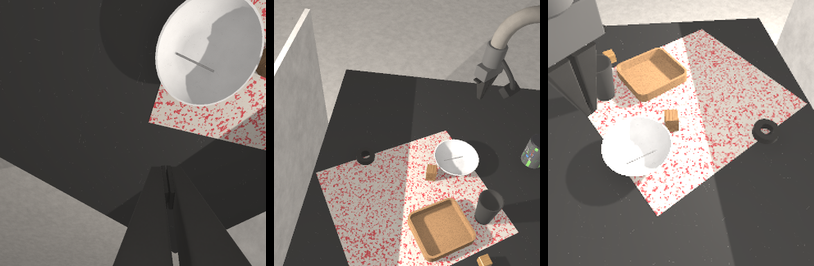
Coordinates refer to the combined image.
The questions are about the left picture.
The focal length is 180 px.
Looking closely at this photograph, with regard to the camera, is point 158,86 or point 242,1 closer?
point 242,1

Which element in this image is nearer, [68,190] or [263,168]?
[263,168]

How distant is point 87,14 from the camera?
0.267m

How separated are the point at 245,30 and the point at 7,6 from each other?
0.343m

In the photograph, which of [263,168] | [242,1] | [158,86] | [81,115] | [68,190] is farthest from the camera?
[68,190]

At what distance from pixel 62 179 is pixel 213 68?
0.411 meters

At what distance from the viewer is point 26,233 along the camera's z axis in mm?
2275

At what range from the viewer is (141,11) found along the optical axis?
0.260m

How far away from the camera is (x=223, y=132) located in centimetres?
35.5

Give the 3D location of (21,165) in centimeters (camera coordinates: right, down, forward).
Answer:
(-25.6, 7.6, 43.3)

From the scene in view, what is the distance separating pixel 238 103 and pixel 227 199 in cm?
27.8

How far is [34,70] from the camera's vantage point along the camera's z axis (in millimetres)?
316

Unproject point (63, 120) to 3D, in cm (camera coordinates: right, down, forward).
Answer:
(-13.6, -2.4, 36.4)

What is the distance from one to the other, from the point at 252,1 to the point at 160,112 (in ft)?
0.697

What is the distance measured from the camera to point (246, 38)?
25.0cm

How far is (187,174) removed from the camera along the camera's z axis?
0.420m

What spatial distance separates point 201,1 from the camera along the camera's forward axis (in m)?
0.225
